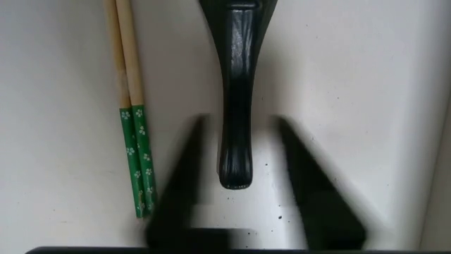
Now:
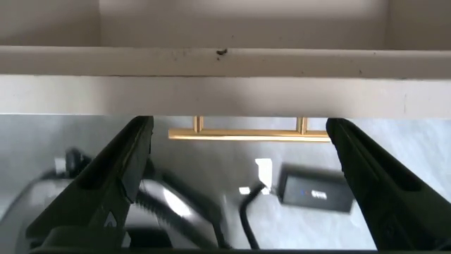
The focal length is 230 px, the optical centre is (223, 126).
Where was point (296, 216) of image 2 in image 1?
out of view
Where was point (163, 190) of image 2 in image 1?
out of view
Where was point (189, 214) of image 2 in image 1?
out of view
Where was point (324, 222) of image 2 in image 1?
out of view
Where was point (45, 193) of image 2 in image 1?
out of view
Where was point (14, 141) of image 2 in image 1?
out of view
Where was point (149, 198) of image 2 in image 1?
out of view
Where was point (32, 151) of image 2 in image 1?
out of view
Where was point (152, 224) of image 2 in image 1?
out of view
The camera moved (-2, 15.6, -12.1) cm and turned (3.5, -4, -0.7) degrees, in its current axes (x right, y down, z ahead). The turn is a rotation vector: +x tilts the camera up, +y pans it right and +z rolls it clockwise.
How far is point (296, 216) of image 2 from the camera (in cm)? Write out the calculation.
Same point in image 1: out of view, so can't triangulate
Estimated depth ~ 72.9 cm
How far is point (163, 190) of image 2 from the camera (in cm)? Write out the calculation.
Same point in image 1: out of view, so can't triangulate
Estimated depth ~ 45.4 cm
